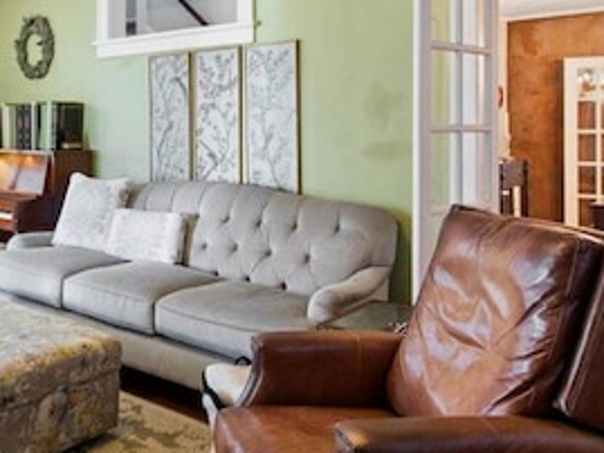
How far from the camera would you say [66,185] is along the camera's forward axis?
4438mm

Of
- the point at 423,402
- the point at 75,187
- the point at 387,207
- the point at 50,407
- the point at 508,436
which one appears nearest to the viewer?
the point at 508,436

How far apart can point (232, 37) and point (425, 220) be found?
6.05 feet

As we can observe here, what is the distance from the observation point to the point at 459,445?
148cm

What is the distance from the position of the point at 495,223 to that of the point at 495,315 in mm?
303

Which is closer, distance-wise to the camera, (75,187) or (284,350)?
(284,350)

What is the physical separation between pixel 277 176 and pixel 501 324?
2.20 meters

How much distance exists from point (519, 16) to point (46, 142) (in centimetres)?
524

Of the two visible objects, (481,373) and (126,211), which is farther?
(126,211)

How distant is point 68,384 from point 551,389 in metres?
1.63

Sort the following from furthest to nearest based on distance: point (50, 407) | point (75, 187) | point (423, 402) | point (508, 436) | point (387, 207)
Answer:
point (75, 187)
point (387, 207)
point (50, 407)
point (423, 402)
point (508, 436)

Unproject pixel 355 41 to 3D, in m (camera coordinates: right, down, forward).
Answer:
(0.27, -0.99, 3.49)

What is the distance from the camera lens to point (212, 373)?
7.44 ft

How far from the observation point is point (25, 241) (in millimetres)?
4006

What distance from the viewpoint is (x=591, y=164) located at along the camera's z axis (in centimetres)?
740

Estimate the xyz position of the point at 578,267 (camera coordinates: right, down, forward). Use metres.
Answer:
(0.61, 0.08, 1.68)

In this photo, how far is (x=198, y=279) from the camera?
3396 millimetres

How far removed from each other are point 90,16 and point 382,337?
3466mm

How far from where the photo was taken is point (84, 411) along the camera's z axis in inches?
98.9

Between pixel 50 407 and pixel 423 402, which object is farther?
pixel 50 407

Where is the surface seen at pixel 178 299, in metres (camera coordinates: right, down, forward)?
(-0.59, 0.33, 3.09)

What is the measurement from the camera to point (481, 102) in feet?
10.4

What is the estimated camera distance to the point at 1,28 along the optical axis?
503 centimetres
